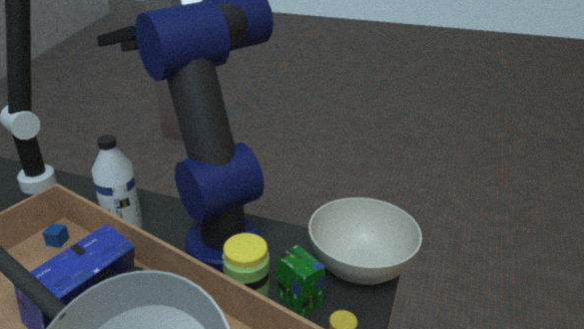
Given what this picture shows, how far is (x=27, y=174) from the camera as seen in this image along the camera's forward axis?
998 mm

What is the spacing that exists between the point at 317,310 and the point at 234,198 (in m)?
0.209

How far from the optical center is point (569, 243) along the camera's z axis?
2189 millimetres

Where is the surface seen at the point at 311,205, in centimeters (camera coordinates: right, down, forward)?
(8.5, 19.0, 237.9)

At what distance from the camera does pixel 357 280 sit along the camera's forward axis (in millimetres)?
773

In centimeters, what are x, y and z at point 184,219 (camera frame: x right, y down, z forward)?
(-20.3, 10.4, 95.2)

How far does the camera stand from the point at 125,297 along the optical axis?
1.981 ft

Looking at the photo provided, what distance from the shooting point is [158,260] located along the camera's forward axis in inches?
31.66

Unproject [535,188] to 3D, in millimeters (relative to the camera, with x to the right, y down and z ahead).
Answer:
(1159, 115, 2535)

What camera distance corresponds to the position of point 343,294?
0.800 metres

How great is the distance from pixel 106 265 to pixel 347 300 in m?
0.362

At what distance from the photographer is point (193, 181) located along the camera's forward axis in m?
0.742

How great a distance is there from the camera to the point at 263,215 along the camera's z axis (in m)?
2.306

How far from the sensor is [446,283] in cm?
197.0
